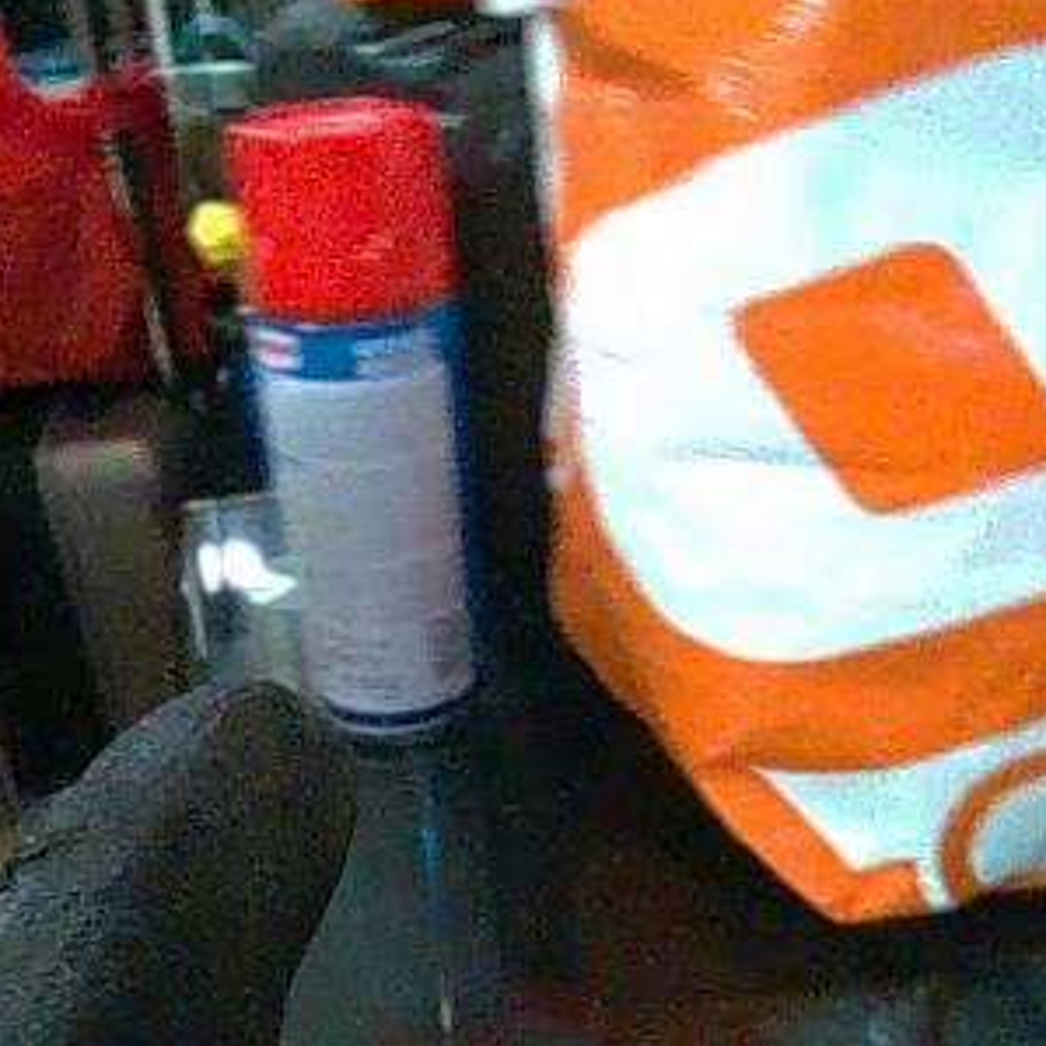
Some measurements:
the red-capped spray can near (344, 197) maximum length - 18.4 cm
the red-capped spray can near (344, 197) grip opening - 5.3 cm
